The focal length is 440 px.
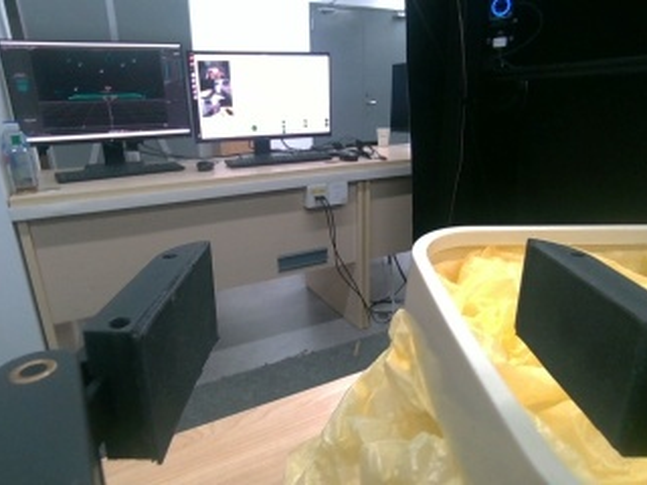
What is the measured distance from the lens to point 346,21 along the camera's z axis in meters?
4.556

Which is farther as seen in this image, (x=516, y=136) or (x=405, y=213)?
(x=405, y=213)

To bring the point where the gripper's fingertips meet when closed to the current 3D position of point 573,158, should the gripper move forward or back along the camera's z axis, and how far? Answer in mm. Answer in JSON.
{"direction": "forward", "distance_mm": 1174}

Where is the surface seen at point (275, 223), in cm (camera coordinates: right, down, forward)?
(-17.5, -7.1, 162.0)

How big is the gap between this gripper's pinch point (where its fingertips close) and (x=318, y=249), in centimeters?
162.1

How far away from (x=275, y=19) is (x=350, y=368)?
3.589 metres

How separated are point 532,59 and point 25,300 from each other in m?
1.719

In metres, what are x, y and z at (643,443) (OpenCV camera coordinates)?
(0.051, 0.032, 0.069)

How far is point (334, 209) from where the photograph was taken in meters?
1.705

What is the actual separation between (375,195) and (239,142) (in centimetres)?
61.0

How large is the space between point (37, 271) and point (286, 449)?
117.1cm

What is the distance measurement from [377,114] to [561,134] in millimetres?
3884

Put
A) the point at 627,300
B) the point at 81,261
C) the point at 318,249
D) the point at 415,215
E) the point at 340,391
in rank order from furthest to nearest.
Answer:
the point at 318,249 → the point at 415,215 → the point at 81,261 → the point at 340,391 → the point at 627,300

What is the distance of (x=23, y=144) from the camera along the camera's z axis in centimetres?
125.2

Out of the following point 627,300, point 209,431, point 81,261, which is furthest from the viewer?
point 81,261

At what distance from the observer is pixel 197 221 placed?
1.489 m

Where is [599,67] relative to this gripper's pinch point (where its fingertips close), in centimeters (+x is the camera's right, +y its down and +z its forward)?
(70.5, -46.0, 101.7)

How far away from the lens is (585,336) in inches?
3.15

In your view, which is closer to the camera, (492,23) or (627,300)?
(627,300)

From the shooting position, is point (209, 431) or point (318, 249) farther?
point (318, 249)

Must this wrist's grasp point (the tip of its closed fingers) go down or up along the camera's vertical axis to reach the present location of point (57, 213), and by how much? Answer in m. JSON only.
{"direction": "up", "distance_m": 0.093}

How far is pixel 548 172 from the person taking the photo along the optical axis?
1.372m

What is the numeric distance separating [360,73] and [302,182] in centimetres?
361.0

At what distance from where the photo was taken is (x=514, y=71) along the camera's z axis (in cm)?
137.5

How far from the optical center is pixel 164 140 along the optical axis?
1.848 m

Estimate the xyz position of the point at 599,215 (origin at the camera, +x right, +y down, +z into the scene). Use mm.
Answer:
(787, -78, 1245)

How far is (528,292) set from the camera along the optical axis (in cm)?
10.2
